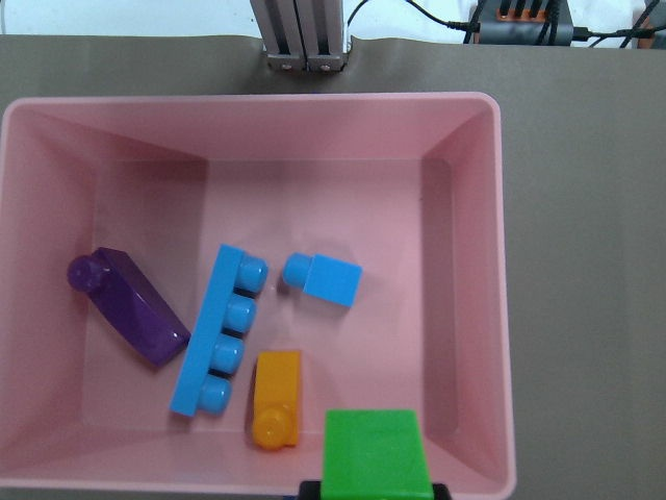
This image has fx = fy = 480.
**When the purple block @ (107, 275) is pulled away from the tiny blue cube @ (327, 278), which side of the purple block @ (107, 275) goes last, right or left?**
right

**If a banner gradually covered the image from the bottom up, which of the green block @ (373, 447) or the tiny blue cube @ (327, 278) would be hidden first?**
the green block

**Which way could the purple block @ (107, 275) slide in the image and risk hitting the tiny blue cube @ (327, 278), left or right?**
right

